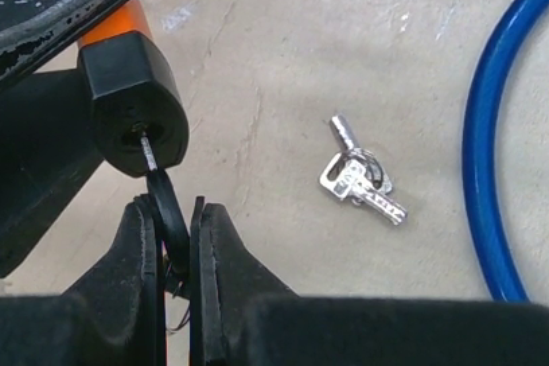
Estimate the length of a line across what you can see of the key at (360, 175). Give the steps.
True size ≈ 2.3 cm
Opposite edges: (335, 195), (377, 162)
Size in the image = √((377 − 335)² + (195 − 162)²) = 53 px
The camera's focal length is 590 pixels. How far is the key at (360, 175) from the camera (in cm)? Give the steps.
Depth = focal length × true size / size in the image = 590 × 2.3 / 53 = 25.6 cm
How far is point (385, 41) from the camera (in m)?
0.262
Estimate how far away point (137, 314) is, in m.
0.081
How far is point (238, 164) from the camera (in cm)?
29.1
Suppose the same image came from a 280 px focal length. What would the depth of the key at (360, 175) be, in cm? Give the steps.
Depth = focal length × true size / size in the image = 280 × 2.3 / 53 = 12.2 cm
